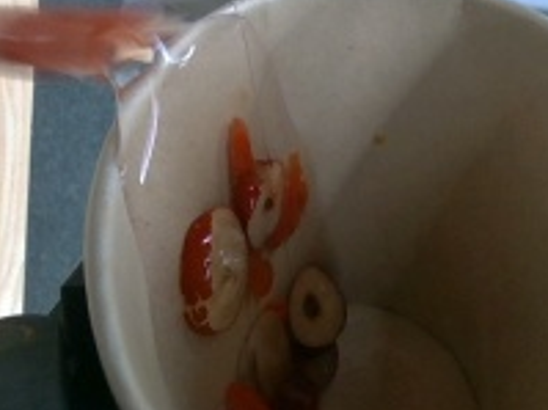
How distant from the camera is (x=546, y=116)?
3.55 inches

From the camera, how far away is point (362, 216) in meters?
0.143

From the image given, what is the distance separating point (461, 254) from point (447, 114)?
1.43 inches

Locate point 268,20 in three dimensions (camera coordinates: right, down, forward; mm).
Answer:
(-1, -28, 91)

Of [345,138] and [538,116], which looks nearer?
[538,116]

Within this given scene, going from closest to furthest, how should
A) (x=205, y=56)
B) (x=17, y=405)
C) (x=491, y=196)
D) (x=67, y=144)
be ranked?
(x=17, y=405), (x=205, y=56), (x=491, y=196), (x=67, y=144)

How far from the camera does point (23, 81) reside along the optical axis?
46.0 cm

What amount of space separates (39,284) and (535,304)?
144.8 cm

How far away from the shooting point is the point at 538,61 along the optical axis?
0.088 metres

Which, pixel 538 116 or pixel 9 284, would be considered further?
pixel 9 284

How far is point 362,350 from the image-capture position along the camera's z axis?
15.1cm

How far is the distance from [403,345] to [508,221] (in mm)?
56

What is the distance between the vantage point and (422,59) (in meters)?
0.102

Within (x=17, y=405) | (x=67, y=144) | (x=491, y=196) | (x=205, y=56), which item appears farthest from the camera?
(x=67, y=144)

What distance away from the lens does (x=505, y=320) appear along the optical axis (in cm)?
11.9

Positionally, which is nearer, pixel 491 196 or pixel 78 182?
pixel 491 196

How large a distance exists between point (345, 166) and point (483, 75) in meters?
0.039

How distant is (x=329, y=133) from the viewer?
0.119m

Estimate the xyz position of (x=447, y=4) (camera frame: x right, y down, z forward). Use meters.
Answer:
(0.027, -0.032, 0.091)

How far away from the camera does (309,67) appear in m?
0.102

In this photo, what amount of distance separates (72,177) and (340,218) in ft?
4.546

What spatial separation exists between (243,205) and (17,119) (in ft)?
1.329

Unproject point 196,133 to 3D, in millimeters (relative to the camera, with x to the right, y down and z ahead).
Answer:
(-11, -11, 90)
